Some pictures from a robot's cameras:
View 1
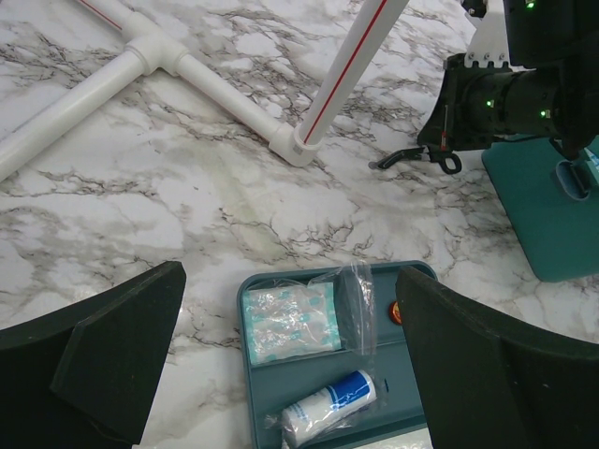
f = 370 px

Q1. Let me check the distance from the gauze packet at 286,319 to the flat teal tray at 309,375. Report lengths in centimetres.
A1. Approximately 5.5 cm.

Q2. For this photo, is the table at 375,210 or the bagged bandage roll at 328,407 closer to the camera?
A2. The bagged bandage roll.

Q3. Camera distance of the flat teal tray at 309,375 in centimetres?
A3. Approximately 33.7 cm.

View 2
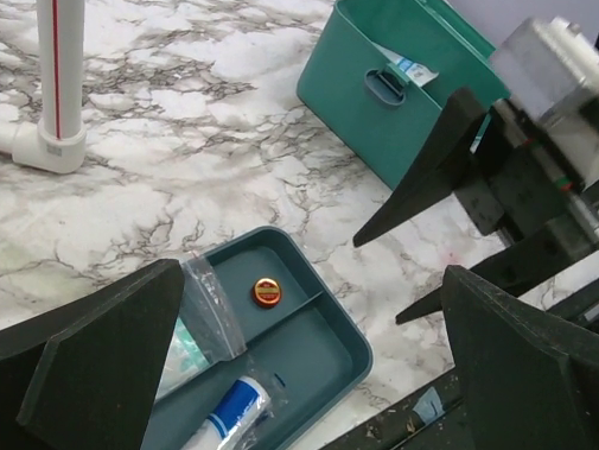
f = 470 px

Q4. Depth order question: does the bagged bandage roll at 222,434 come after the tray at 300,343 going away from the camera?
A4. No.

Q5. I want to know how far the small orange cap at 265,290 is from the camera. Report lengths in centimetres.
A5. Approximately 40.8 cm.

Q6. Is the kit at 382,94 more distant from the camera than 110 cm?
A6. No.

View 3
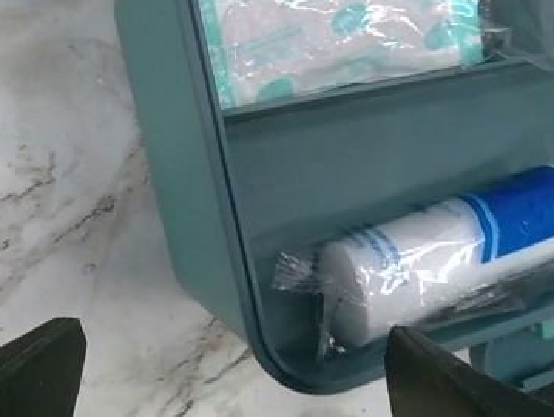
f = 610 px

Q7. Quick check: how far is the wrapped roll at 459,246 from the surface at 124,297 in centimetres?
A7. Approximately 15.6 cm.

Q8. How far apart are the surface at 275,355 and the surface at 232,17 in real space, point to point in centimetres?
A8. Approximately 9.2 cm.

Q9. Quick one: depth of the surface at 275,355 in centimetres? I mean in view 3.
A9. Approximately 15.2 cm.

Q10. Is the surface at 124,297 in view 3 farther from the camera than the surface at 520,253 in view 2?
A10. Yes.

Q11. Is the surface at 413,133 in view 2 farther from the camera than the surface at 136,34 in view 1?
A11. Yes.

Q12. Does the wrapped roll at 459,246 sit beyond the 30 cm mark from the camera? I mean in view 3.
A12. No.

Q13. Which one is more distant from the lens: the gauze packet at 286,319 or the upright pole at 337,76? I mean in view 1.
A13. The gauze packet.

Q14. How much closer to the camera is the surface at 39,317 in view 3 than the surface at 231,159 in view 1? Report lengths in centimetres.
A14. 14.2 cm.

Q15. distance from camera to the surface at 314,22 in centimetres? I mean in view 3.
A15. Approximately 17.8 cm.

